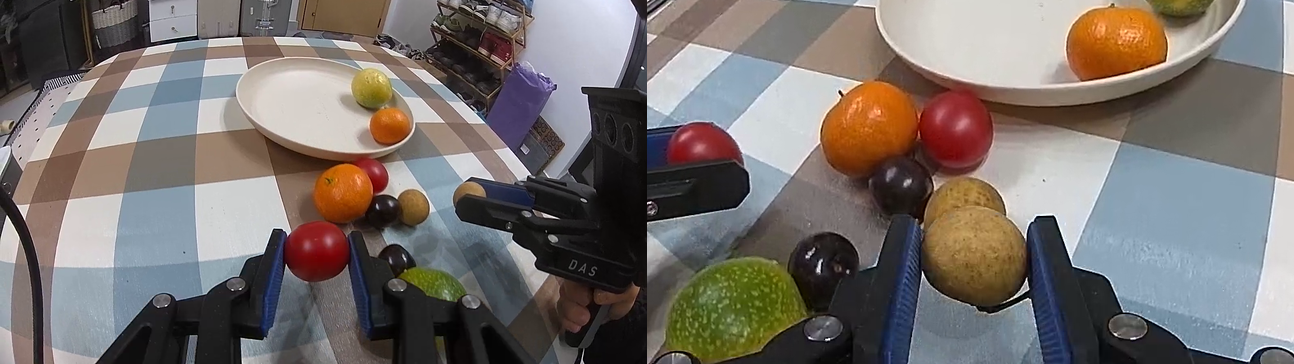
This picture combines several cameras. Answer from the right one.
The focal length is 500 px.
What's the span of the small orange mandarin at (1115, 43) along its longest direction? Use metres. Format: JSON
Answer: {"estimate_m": 0.042}
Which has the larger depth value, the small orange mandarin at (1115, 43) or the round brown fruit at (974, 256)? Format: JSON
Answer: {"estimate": "small orange mandarin"}
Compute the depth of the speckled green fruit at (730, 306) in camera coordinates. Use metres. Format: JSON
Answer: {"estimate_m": 0.126}
